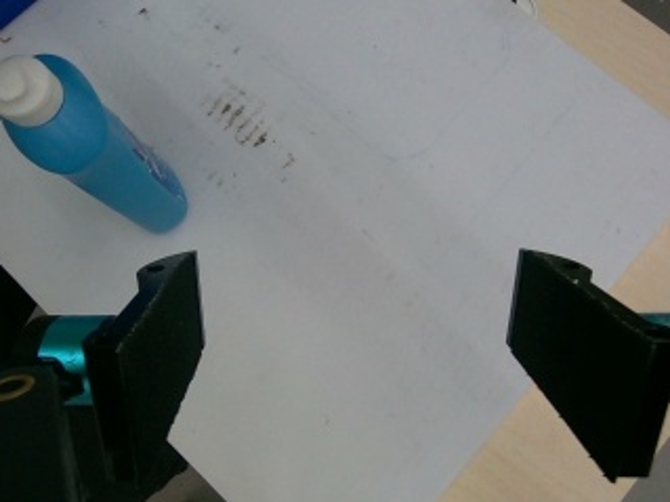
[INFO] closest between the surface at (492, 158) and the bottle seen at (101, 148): The bottle seen at (101, 148).
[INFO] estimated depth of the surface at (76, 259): 388 mm.
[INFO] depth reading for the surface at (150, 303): 77 mm.
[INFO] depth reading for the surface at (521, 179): 416 mm.
